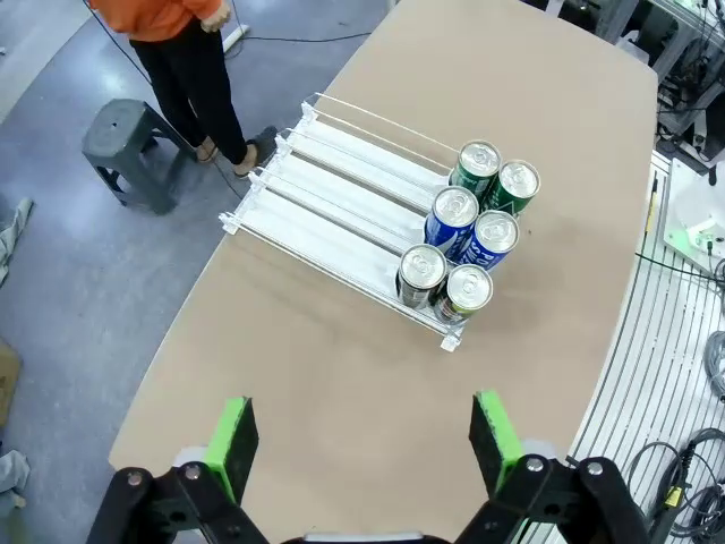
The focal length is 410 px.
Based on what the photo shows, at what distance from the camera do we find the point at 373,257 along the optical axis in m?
0.571

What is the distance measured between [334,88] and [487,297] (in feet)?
1.527

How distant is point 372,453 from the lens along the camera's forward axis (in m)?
0.504

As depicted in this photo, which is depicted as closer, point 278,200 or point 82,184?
point 278,200

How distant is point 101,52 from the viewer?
1969 millimetres

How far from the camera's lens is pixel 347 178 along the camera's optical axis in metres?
0.611

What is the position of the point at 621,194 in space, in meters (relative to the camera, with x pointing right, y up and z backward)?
(0.445, 0.139, -0.599)

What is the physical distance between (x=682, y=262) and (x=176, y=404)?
1.003 meters

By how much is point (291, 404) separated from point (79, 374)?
1.446 m

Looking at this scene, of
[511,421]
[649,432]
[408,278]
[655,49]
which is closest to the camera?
[408,278]

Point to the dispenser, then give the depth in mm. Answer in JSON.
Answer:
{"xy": [341, 193], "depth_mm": 601}

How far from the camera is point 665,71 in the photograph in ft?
4.252

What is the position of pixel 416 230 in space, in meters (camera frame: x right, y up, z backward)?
(0.075, 0.063, -0.581)

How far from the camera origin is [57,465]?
4.203 feet

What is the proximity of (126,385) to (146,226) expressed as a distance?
68.4 cm

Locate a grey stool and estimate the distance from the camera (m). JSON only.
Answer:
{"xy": [134, 149], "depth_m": 1.277}

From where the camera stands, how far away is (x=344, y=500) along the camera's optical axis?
48.6 cm

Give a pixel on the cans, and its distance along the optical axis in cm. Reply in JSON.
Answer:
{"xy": [474, 244], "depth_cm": 44.9}

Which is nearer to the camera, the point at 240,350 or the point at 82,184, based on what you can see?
the point at 240,350

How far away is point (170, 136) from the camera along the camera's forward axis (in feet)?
4.773
